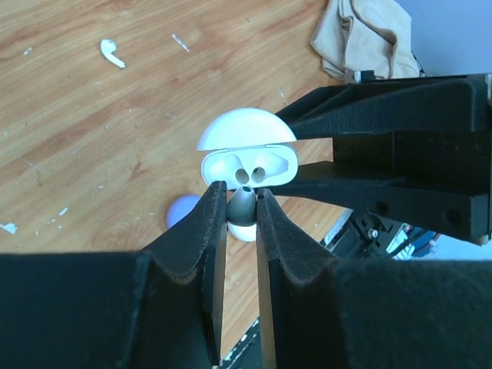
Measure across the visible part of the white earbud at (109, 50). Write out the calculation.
Physical size ≈ 3.0 cm
Edges: (104, 39), (116, 66)
Size in pixels = √((116 − 104)² + (66 − 39)²) = 30 px
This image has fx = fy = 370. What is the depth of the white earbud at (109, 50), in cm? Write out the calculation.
Depth = focal length × physical size / size in pixels = 370 × 3.0 / 30 = 37.0 cm
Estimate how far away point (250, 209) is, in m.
0.144
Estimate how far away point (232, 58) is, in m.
0.453
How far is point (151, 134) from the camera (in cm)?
37.9
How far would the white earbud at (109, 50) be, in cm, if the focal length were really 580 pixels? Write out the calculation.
Depth = focal length × physical size / size in pixels = 580 × 3.0 / 30 = 58.0 cm
